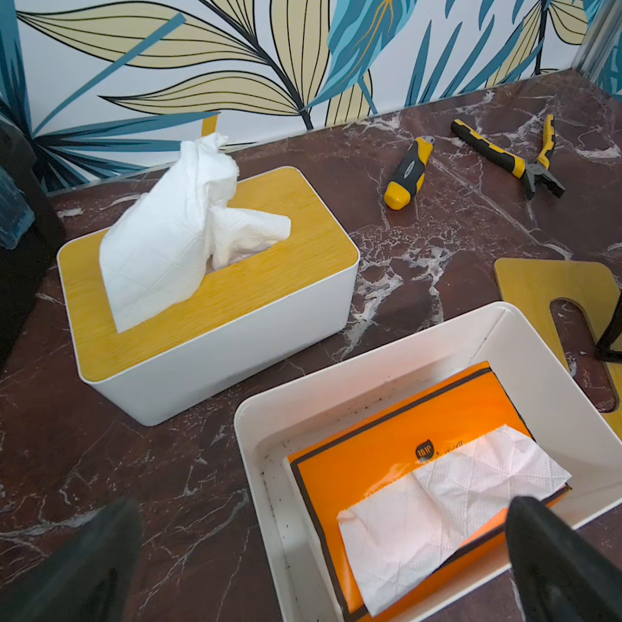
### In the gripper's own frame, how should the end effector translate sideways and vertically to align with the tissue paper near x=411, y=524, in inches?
right 2.0, then down 4.5

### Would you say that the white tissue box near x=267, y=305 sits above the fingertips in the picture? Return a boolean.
true

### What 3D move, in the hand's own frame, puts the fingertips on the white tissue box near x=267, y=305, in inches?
left 1.5, then down 1.7, then forward 7.2

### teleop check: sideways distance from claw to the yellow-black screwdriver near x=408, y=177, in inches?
right 4.2

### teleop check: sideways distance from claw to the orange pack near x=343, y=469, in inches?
right 0.5

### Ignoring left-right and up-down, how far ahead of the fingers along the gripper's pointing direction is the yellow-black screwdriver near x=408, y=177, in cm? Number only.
41.6

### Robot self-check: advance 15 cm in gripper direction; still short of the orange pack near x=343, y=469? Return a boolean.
false

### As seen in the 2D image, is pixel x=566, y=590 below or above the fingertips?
below

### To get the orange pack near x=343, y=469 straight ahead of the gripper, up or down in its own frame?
down

